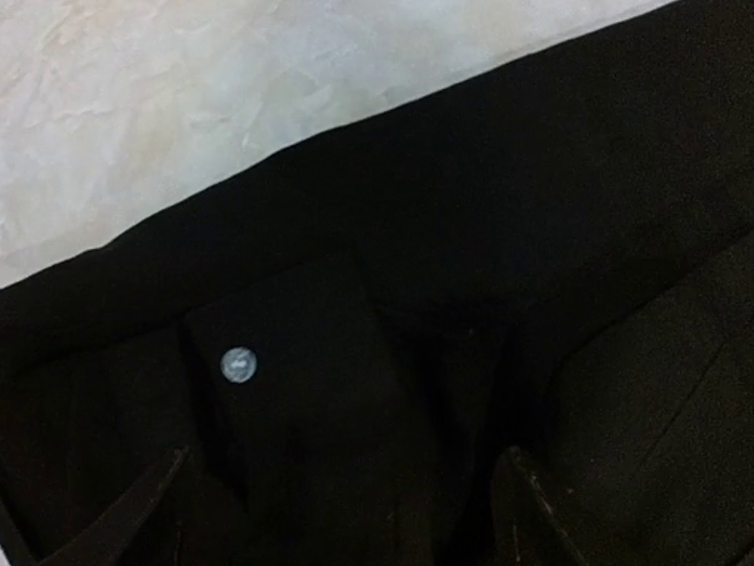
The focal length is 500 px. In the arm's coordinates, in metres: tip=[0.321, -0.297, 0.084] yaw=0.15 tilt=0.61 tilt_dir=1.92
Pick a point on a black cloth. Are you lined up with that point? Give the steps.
Black cloth: pixel (557, 258)
Spot straight below the gripper: (374, 410)
Error right in the picture ≈ 0.063 m
Error up in the picture ≈ 0.048 m
Picture right, in the arm's axes = (cos(yaw), sin(yaw)) = (cos(0.15), sin(0.15)) = (0.989, 0.149)
Picture up, in the arm's axes = (-sin(yaw), cos(yaw)) = (-0.149, 0.989)
Move = error right × picture right + error up × picture up = 0.063 × (0.989, 0.149) + 0.048 × (-0.149, 0.989) = (0.055, 0.057) m
New position = tip + move = (0.321, -0.297) + (0.055, 0.057) = (0.376, -0.240) m
Length of the move = √(0.055² + 0.057²) = 0.079 m
Lined up (within 0.02 m)? 0.079 ≥ 0.02, so no
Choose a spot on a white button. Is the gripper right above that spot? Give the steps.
White button: pixel (237, 365)
Spot straight below the gripper: (374, 410)
Error right in the picture ≈ -0.048 m
Error up in the picture ≈ 0.013 m
Picture right, in the arm's axes = (cos(yaw), sin(yaw)) = (cos(0.15), sin(0.15)) = (0.989, 0.149)
Picture up, in the arm's axes = (-sin(yaw), cos(yaw)) = (-0.149, 0.989)
Move = error right × picture right + error up × picture up = -0.048 × (0.989, 0.149) + 0.013 × (-0.149, 0.989) = (-0.049, 0.006) m
New position = tip + move = (0.321, -0.297) + (-0.049, 0.006) = (0.272, -0.291) m
Length of the move = √((-0.049)² + 0.006²) = 0.049 m
Lined up (within 0.02 m)? 0.049 ≥ 0.02, so no
